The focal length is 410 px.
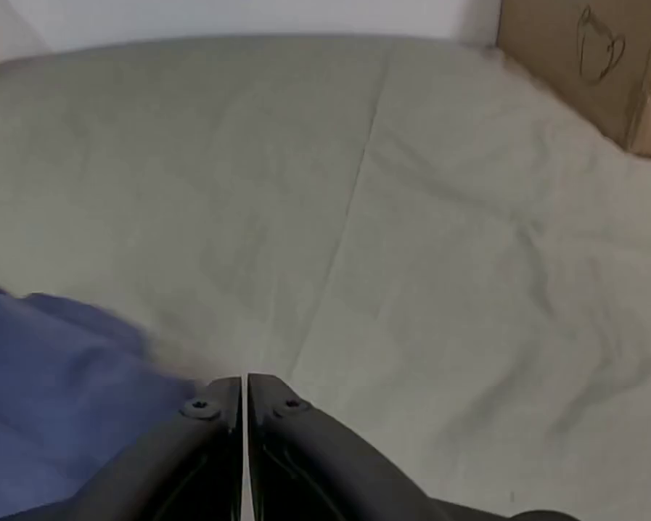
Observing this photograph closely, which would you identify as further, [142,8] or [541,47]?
[142,8]

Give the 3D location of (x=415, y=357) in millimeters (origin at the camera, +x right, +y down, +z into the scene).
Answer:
(57, 61, 253)

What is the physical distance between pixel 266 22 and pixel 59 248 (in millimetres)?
866

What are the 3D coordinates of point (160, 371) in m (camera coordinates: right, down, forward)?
(-0.096, 0.069, 0.231)

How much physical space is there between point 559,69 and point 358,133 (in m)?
0.504

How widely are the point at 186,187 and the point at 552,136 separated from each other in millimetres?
479

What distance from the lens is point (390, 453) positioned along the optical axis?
0.680 feet

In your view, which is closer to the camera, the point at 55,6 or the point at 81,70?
the point at 81,70

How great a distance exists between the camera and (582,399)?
0.749ft

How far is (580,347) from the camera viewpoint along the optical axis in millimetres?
257

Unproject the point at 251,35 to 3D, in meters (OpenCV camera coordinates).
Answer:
(-0.166, -0.543, 0.884)

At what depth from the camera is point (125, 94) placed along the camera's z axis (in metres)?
0.576

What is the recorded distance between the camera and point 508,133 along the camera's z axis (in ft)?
1.644

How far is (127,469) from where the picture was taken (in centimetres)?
6.4

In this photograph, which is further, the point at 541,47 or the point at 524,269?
the point at 541,47

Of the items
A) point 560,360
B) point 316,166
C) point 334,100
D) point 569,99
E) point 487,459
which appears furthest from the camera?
point 569,99

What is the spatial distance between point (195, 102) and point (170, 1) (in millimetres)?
587

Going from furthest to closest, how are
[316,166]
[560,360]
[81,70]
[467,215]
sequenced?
[81,70] → [316,166] → [467,215] → [560,360]

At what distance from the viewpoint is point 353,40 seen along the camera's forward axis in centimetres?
85.1

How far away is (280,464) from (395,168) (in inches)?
14.62

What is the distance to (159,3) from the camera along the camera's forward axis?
0.868 metres

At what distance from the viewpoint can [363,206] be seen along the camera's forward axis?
36.6cm

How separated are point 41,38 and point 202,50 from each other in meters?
0.612
